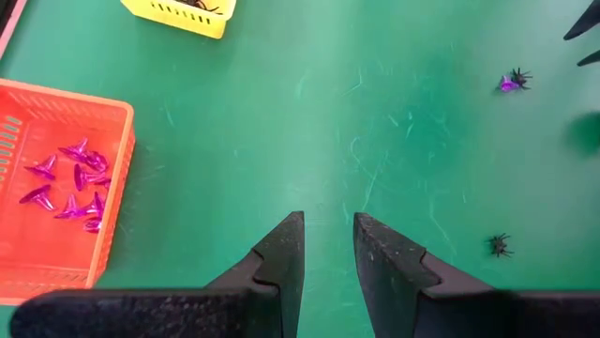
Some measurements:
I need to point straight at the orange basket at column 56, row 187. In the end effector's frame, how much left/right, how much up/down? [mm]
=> 224mm left, then 46mm down
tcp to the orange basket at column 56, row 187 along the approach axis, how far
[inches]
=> 5.7in
